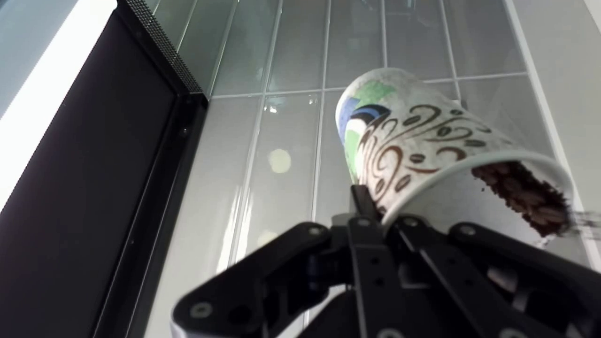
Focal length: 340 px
**Please report the distance between the lens and pixel 367,301.
1) 188 mm 2) 51 mm 3) 122 mm 4) 79 mm**
4

**Please report the distance between the lens and the patterned paper cup seen at 413,135.
1) 516 mm 2) 138 mm 3) 267 mm 4) 997 mm**
2

**Pixel 92,42 — depth?
1) 370 mm 2) 554 mm**
1

**i need the depth for pixel 484,239
1) 115 mm 2) 54 mm 3) 25 mm 4) 12 mm**
1

**Can you estimate how far the patterned paper cup seen at 413,135 is from pixel 281,324?
1) 45 mm 2) 86 mm**
2

**What distance is pixel 281,324 from the camera at?
1) 29 mm 2) 55 mm 3) 104 mm 4) 15 mm**
3

**Find the distance between pixel 419,306 and pixel 367,301.
1) 18 mm 2) 45 mm 3) 28 mm 4) 71 mm**
1

